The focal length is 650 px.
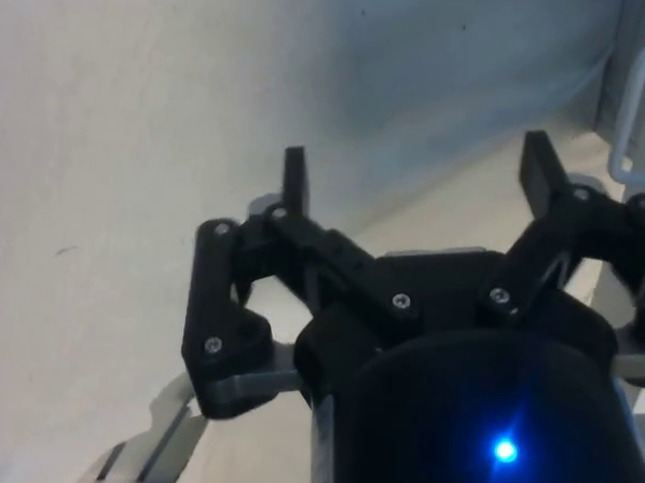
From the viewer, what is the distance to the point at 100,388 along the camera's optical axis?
1.826ft

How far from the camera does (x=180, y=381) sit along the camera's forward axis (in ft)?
1.912

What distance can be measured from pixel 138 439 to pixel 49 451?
0.076 meters

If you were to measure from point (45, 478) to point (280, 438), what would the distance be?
22.5 cm

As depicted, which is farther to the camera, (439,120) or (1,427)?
(1,427)

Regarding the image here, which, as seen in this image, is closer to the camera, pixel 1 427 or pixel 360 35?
pixel 360 35

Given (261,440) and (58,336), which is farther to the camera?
(261,440)

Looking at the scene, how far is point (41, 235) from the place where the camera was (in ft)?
1.489

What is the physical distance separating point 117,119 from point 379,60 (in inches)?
7.16

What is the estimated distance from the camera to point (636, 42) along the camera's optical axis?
0.511m

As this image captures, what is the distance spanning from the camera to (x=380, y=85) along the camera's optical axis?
0.475 meters

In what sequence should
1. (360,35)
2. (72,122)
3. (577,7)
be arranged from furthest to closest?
(577,7) → (360,35) → (72,122)

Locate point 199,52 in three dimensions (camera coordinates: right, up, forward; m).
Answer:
(-0.077, 0.119, 0.415)

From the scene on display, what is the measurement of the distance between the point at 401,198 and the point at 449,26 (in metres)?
0.144

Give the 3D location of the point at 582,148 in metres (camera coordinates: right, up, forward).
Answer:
(0.231, 0.083, 0.586)

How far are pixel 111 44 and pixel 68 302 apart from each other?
0.201 m

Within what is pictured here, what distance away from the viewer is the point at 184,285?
0.523 meters

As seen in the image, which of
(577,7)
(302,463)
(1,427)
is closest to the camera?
(577,7)

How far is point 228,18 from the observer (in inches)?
16.10

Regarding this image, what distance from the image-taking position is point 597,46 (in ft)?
1.709

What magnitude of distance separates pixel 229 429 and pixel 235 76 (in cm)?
36.3

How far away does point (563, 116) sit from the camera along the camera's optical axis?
21.81 inches

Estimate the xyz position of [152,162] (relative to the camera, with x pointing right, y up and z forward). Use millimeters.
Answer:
(-116, 54, 449)
